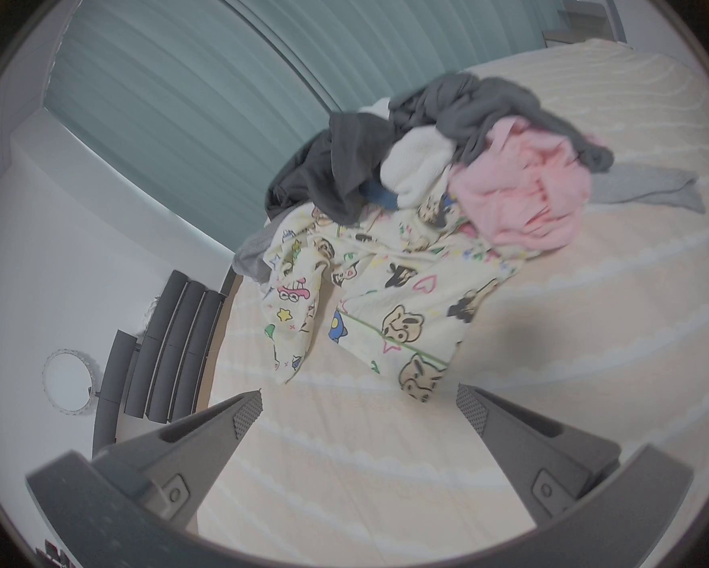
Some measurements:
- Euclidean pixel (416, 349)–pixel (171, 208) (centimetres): 222.1
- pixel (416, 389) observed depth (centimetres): 17.0
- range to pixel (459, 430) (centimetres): 13.7
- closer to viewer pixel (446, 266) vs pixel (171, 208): pixel (446, 266)
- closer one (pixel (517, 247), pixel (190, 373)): pixel (517, 247)
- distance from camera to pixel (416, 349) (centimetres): 18.8
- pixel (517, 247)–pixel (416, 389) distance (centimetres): 15.7
